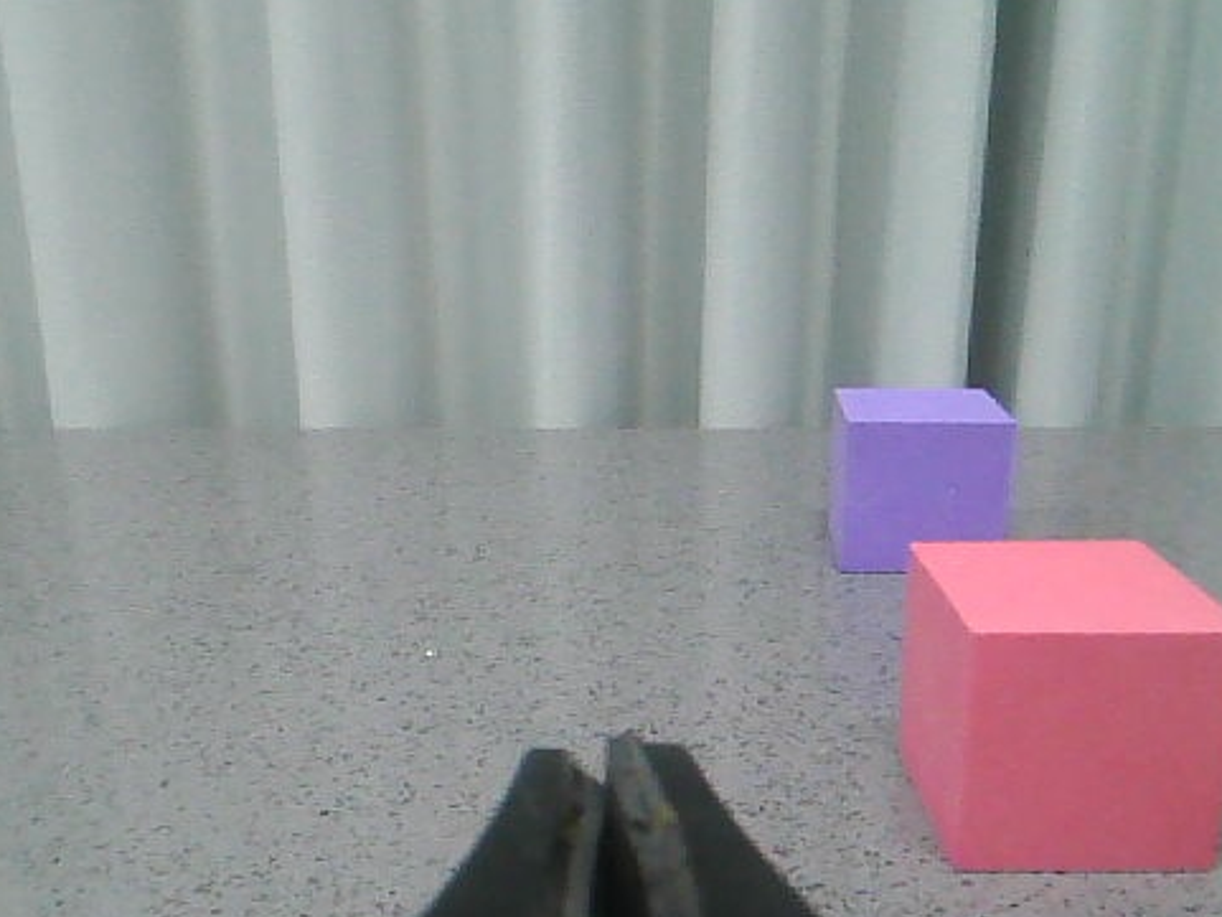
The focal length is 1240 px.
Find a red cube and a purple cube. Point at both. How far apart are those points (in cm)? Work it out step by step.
Red cube: at (1070, 704), depth ≈ 27.8 cm
Purple cube: at (920, 476), depth ≈ 46.5 cm
Difference in the image plane ≈ 6.3 cm
Depth difference = 46.5 − 27.8 = 18.7 cm
Distance = √(difference in the image plane² + depth difference²) = √(6.3² + 18.7²) = 19.7 cm
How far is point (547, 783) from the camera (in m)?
0.109
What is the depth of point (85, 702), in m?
0.382
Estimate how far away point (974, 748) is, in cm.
28.3
